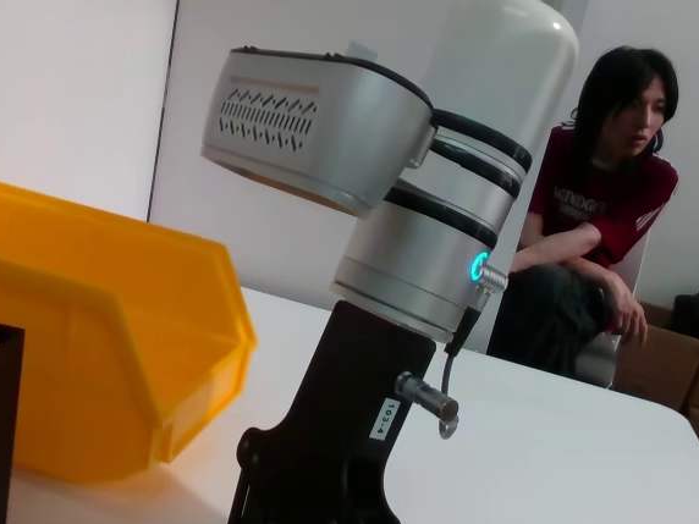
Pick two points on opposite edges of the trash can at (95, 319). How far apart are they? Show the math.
Actual size ≈ 17.4 cm
Edges: (52, 477), (124, 216)
Size in the image = √((124 - 52)² + (477 - 216)²) = 271 px
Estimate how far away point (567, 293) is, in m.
1.78
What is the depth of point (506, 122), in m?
0.28
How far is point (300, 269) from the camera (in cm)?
83.2
